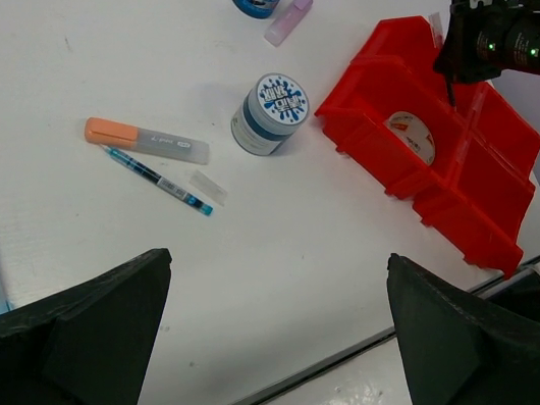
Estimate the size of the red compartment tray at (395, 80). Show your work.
Physical size ≈ 33.0 cm
Edge pixels: (354, 60), (526, 211)
Size in pixels = √((526 − 354)² + (211 − 60)²) = 229 px
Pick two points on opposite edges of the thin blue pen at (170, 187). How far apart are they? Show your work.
Physical size ≈ 12.0 cm
Edge pixels: (102, 146), (211, 212)
Size in pixels = √((211 − 102)² + (212 − 146)²) = 127 px
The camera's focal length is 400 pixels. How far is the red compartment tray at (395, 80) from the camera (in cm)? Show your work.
Distance = focal length × physical size / size in pixels = 400 × 33.0 / 229 = 57.6 cm
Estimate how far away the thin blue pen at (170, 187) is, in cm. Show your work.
Distance = focal length × physical size / size in pixels = 400 × 12.0 / 127 = 37.8 cm
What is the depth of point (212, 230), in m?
0.41
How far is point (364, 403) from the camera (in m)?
0.42
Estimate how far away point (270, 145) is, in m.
0.44
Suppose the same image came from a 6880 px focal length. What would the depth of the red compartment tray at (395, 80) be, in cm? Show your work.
Distance = focal length × physical size / size in pixels = 6880 × 33.0 / 229 = 991.4 cm
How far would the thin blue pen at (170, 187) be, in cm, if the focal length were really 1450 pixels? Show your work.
Distance = focal length × physical size / size in pixels = 1450 × 12.0 / 127 = 137.0 cm
